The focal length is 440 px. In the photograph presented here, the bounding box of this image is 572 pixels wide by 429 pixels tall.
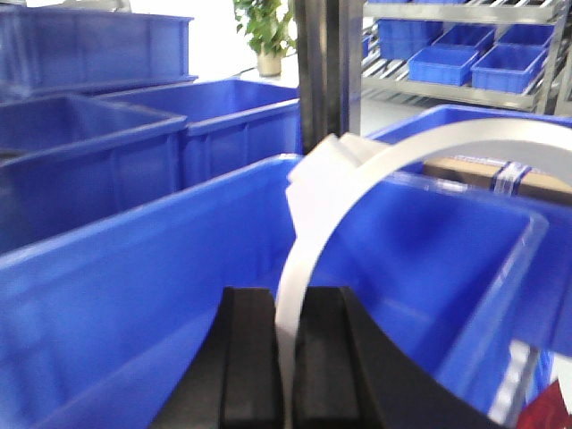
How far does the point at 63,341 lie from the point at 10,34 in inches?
33.31

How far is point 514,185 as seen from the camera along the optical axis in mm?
748

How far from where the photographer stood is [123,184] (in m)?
0.66

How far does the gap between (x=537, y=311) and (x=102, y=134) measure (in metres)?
0.78

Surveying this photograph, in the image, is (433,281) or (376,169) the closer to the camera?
(376,169)

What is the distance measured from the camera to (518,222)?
17.13 inches

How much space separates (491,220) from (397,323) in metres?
0.16

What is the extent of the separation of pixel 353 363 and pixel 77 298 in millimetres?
371

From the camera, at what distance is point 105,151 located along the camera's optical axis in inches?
24.51

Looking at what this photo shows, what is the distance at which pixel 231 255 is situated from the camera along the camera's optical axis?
54.0cm

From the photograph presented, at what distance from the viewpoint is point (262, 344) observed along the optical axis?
0.09 metres

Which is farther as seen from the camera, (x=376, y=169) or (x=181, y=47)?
(x=181, y=47)

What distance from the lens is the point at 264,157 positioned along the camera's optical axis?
885 mm

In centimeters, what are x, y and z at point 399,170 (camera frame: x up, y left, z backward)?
(4.8, -18.3, -72.4)

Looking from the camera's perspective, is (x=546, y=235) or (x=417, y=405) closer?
(x=417, y=405)

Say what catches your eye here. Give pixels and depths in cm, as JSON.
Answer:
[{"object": "pipe", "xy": [357, 174], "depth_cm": 11.8}, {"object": "blue bin", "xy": [117, 296], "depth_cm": 42.5}, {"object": "cardboard box", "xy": [527, 183], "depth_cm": 73.7}]

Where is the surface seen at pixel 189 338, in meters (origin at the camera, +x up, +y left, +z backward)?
(-0.155, 0.110, -0.493)

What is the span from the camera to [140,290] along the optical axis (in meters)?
0.45
